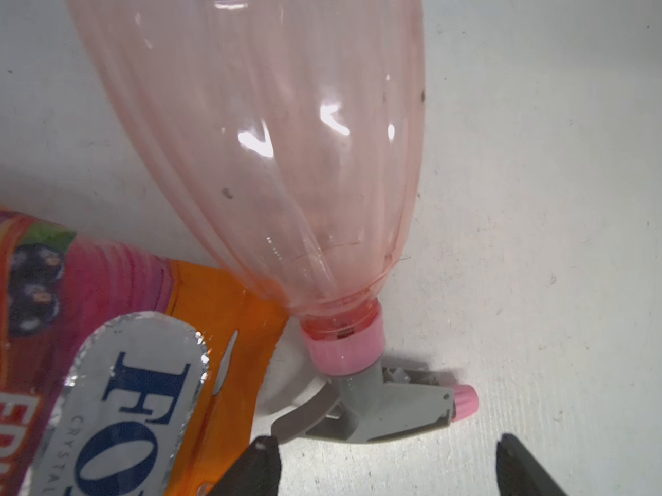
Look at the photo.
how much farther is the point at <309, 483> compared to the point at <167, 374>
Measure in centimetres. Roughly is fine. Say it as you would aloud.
Three centimetres.
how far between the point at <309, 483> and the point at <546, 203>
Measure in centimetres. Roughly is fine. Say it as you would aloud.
Eighteen centimetres.
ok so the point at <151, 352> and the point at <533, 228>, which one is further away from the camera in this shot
The point at <533, 228>.
